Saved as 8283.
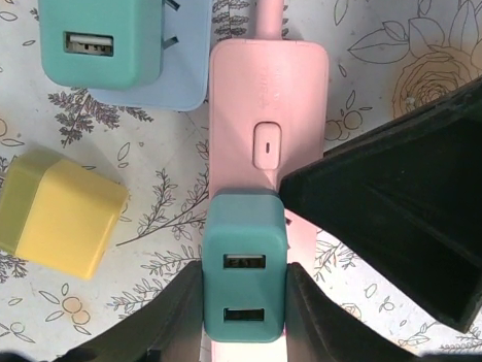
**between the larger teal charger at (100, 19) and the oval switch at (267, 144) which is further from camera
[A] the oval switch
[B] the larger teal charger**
A

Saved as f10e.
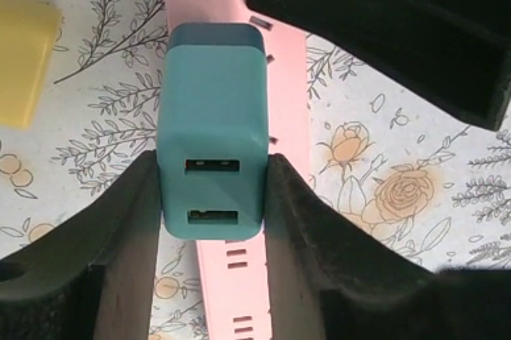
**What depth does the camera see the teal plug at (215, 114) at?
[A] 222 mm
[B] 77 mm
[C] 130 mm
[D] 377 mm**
C

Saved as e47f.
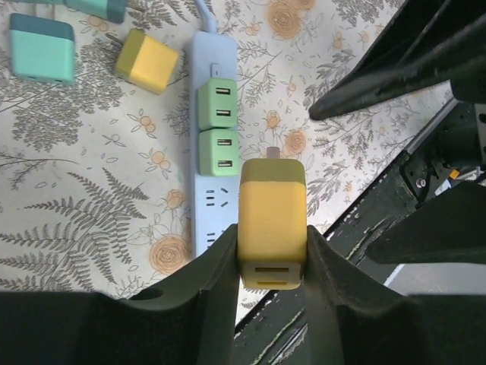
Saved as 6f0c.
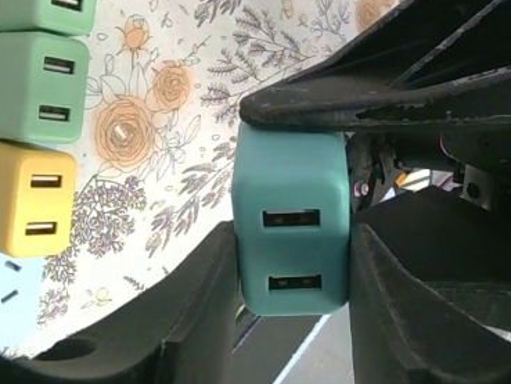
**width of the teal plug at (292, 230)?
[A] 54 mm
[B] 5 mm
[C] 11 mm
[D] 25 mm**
D

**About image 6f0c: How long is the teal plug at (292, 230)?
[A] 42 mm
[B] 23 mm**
A

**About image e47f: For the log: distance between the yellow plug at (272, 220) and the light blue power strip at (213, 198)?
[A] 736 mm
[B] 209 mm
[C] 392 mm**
B

